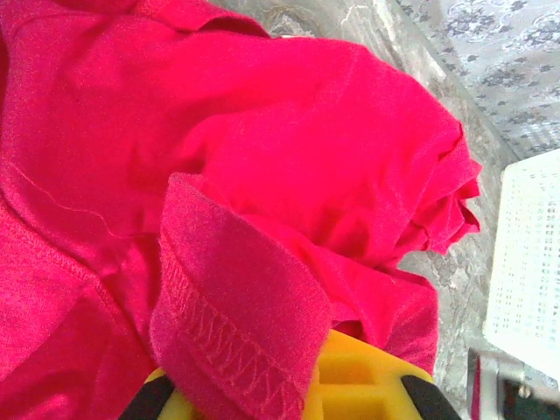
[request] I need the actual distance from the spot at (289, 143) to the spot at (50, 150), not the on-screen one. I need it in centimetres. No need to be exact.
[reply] About 12 centimetres.
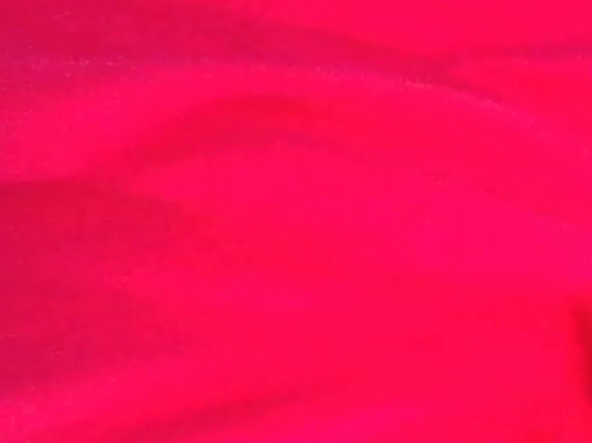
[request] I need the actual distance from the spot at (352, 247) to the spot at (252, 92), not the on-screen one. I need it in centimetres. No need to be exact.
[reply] About 4 centimetres.
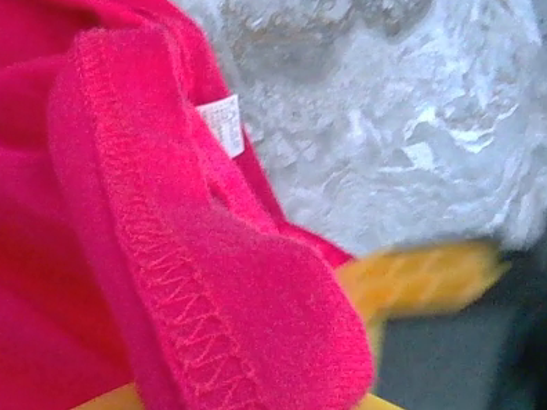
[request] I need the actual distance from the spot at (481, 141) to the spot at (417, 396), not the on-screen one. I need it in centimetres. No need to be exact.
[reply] About 32 centimetres.
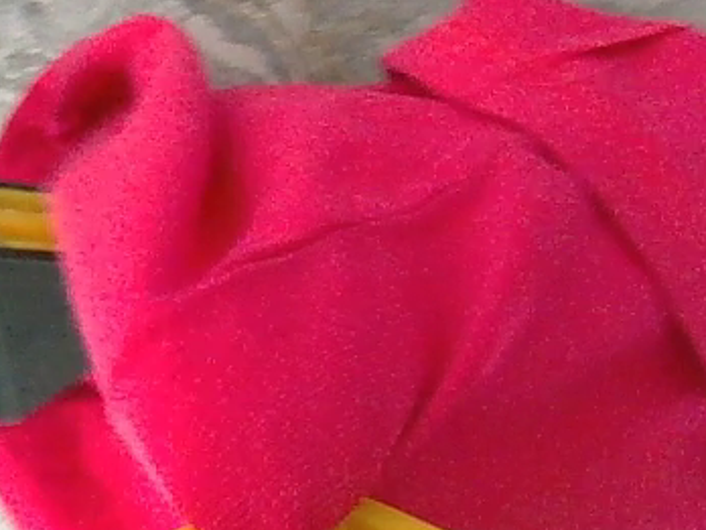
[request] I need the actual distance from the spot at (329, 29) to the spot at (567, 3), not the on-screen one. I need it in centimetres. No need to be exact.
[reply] About 10 centimetres.
